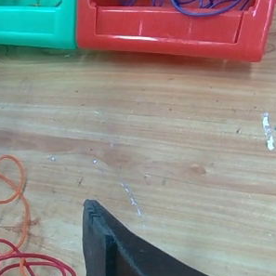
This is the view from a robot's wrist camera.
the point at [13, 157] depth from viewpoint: 27 cm.
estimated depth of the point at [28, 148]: 28 cm.
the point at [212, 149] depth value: 26 cm.
